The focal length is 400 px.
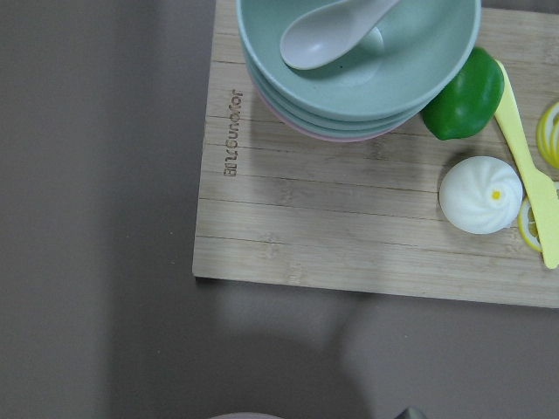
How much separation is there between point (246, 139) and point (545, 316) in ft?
0.952

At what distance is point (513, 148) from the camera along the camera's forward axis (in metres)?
0.322

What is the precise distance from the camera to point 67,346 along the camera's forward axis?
1.136 feet

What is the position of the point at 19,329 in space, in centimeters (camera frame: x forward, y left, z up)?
(34.7, 22.5, -10.5)

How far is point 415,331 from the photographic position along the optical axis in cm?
34.1

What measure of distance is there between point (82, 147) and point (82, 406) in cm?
22.3

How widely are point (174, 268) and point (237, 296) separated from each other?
0.059 meters

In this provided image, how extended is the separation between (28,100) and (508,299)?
435mm

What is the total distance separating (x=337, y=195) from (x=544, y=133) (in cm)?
17.1

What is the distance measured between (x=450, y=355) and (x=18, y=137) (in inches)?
16.18

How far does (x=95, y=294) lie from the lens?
1.132 feet

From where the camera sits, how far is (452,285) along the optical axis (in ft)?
1.077

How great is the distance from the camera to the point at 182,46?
0.341 metres

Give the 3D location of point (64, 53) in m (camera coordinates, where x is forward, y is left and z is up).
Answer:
(0.343, 0.184, 0.132)

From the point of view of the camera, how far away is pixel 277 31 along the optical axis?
264 mm

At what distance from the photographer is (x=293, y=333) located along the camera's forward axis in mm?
343

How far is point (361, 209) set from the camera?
327 mm

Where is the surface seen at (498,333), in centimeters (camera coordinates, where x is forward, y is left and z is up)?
(33.9, -18.3, -10.5)
